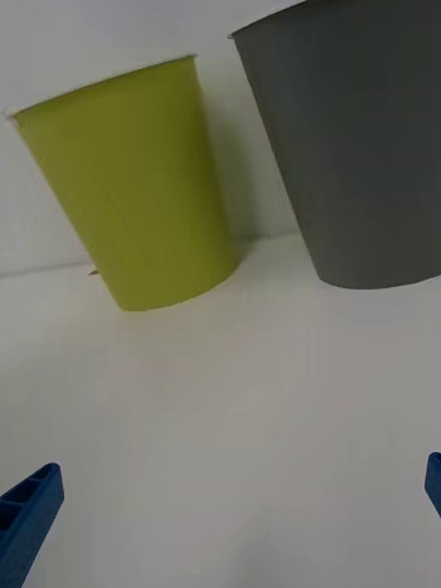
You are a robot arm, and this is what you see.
1. Can you estimate how far the surface at x=5, y=37 is from the surface at x=270, y=429?
A. 642 mm
B. 385 mm
A
2. Let me check the distance from the surface at x=368, y=270 to the surface at x=131, y=515.
A. 281 mm
B. 166 mm
A
3. Need depth of the surface at x=131, y=515 from the camera.
A. 586 mm
B. 278 mm
B
4. From where this photo was taken, how far away is the surface at x=420, y=496?
A. 228 mm
B. 472 mm
C. 110 mm
D. 977 mm
A
5. the depth at the surface at x=326, y=349?
A. 104 mm
B. 197 mm
C. 55 mm
D. 374 mm
D
6. What is the distance between the camera and the surface at x=5, y=37?
A. 439 mm
B. 1056 mm
C. 681 mm
C
7. Between the surface at x=78, y=500 and the surface at x=368, y=270, which is nearer the lens?
A. the surface at x=78, y=500
B. the surface at x=368, y=270
A
